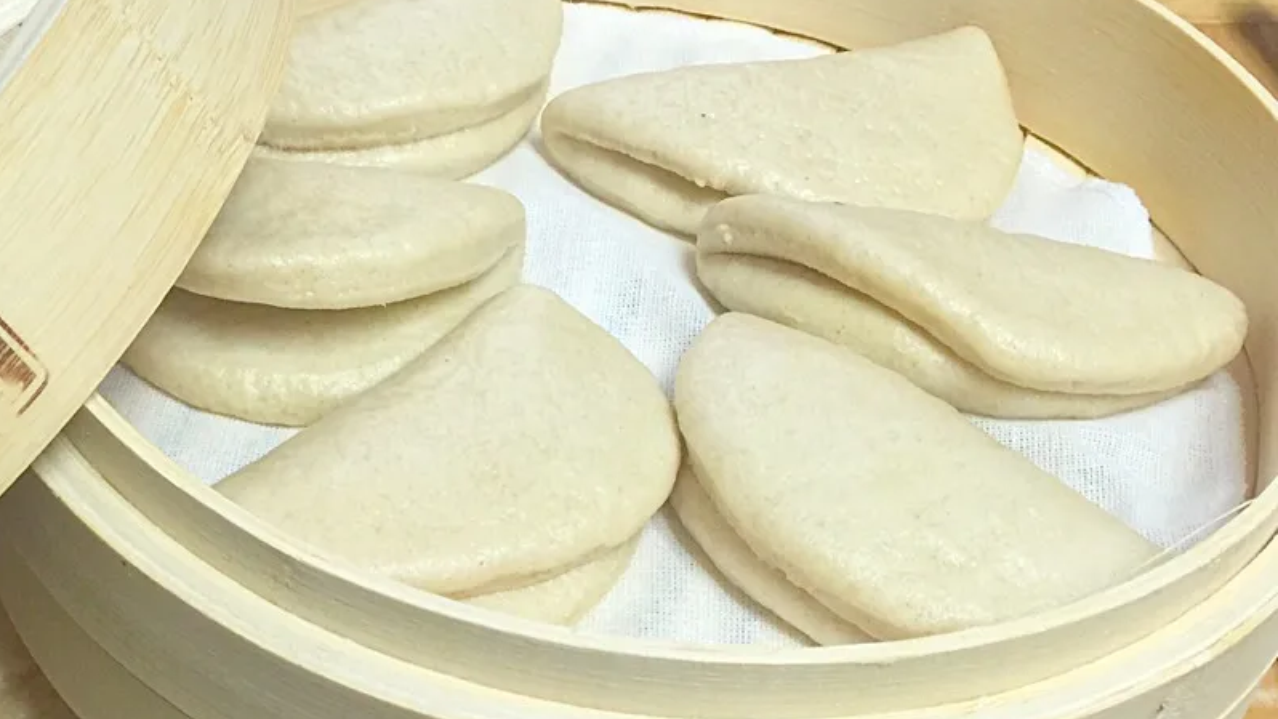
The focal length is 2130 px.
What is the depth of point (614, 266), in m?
0.429
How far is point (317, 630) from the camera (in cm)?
32.2
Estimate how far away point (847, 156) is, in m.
0.430
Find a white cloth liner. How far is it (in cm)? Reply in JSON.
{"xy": [670, 309], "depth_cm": 42.1}
